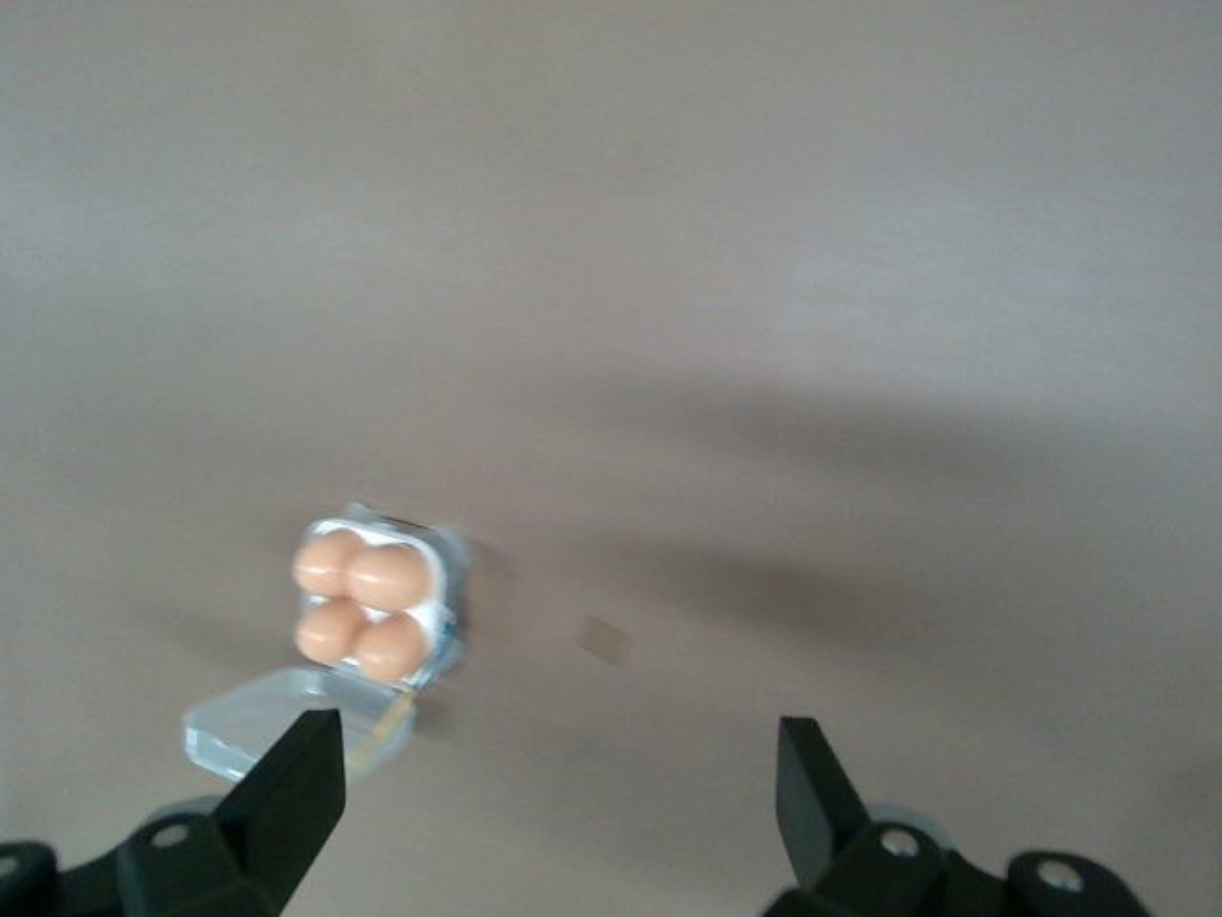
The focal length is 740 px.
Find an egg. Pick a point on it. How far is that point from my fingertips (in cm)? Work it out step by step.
Where the fingertips would meet: pixel (567, 730), depth ≈ 16.4 cm
Egg: pixel (319, 564), depth ≈ 46.0 cm
Ahead = object depth − fingertip depth = 46.0 − 16.4 = 29.6 cm
Right of the fingertips ≈ -17.4 cm
Down from the fingertips ≈ 0.5 cm
Distance = √(ahead² + right² + down²) = √(29.6² + (-17.4)² + 0.5²) = 34.3 cm
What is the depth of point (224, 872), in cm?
10.1
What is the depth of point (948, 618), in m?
0.375
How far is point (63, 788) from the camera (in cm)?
67.4
